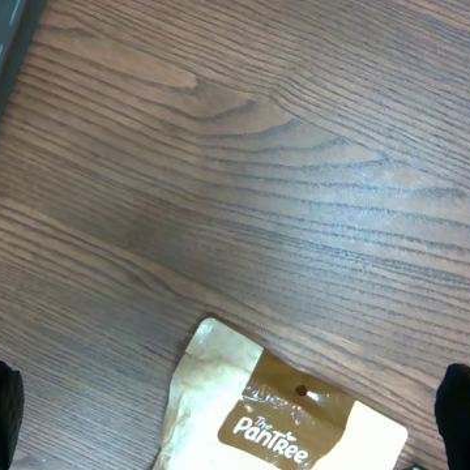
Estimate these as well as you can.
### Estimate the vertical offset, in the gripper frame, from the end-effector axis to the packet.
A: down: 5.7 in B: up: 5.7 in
A

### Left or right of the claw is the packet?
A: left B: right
B

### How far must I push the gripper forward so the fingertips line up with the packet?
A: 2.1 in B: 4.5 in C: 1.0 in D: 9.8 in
B

